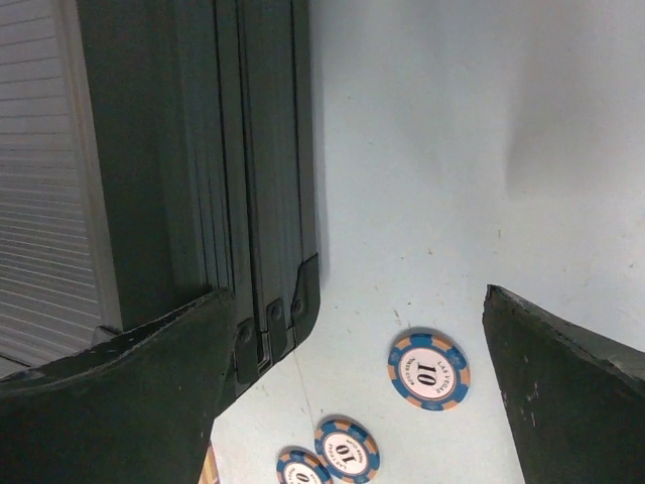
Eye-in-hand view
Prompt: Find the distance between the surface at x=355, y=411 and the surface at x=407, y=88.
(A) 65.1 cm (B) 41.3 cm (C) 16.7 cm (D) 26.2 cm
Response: C

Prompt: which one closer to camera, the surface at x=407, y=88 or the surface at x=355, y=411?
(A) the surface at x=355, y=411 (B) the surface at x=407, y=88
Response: B

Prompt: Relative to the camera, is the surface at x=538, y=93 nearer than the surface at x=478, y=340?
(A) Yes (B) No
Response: A

